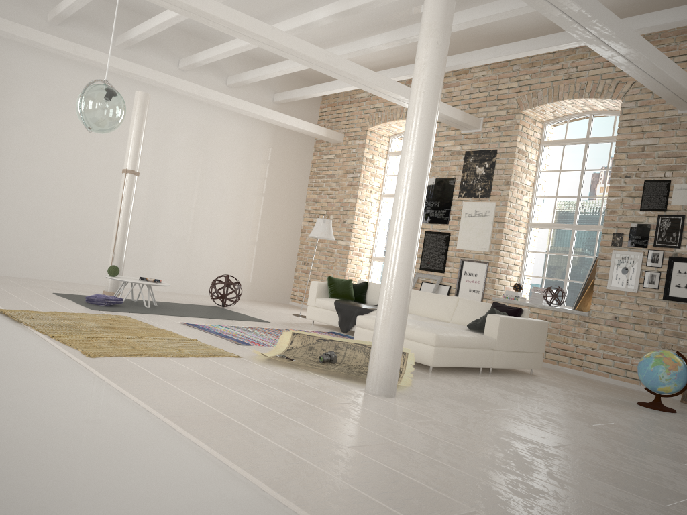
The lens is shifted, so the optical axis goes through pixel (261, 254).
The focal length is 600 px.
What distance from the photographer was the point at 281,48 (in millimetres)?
7365

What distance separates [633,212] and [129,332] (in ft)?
21.3

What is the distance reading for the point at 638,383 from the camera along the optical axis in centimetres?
741

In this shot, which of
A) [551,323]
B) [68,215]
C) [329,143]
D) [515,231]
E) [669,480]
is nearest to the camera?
[669,480]

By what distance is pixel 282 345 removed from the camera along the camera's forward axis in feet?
20.2

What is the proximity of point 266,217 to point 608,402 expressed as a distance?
7.58 m

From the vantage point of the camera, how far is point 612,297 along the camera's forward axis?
7773mm

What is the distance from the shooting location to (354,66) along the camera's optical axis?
7.95 m

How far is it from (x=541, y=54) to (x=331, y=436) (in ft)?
26.1

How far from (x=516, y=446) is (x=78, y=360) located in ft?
9.70

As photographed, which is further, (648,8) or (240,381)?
(648,8)

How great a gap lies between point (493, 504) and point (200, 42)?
1016cm

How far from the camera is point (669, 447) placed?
4.34 meters

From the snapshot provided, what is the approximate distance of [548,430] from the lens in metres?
4.30

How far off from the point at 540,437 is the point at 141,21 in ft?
30.3

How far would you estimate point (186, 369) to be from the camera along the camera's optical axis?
14.7 feet

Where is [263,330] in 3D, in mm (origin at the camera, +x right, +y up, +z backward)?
(37, -961, -7580)

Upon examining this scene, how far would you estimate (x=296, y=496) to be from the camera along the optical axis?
2.37 metres

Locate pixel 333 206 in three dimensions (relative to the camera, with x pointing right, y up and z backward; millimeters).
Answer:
(1489, 988, -12245)

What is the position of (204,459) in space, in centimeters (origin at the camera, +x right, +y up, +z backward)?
(-26, -92, -270)

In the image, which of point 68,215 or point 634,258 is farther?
point 68,215

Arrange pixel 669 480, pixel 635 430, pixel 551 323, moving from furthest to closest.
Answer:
pixel 551 323, pixel 635 430, pixel 669 480

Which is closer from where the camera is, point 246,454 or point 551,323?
point 246,454
